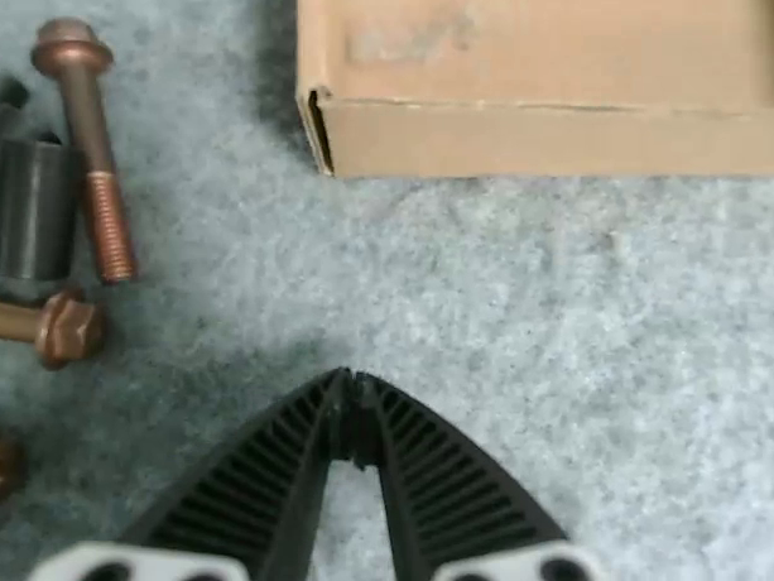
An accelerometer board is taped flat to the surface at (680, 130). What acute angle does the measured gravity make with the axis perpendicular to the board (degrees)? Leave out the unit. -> 86
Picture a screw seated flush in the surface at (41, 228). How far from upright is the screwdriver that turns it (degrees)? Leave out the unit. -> 25
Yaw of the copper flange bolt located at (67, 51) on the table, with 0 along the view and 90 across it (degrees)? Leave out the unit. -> 23
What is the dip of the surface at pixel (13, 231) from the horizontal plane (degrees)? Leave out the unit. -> 15
